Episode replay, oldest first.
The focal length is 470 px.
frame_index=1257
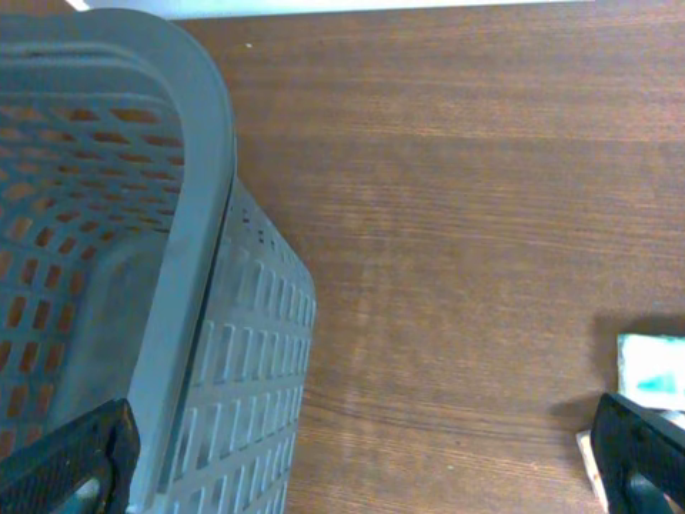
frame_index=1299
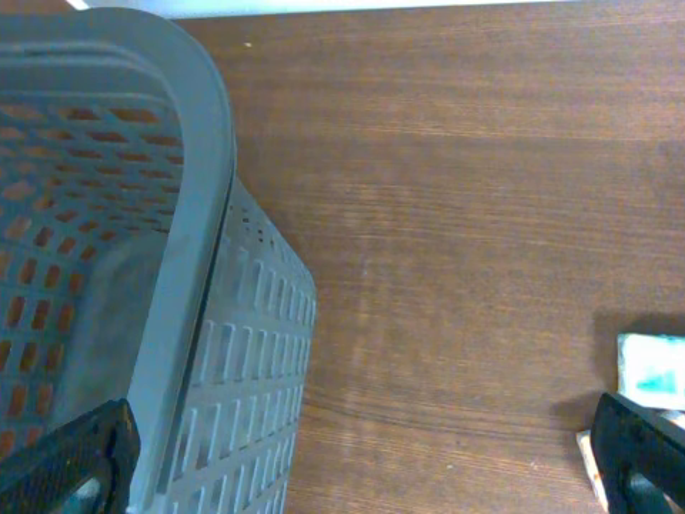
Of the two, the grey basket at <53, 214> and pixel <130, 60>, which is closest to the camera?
Pixel <130, 60>.
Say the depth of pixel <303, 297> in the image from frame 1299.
15 inches.
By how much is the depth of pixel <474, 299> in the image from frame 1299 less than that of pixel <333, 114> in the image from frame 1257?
3 inches.
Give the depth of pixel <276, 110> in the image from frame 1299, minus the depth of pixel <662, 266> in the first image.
5 inches.
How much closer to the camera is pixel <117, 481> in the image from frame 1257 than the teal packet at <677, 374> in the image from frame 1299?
9 inches.
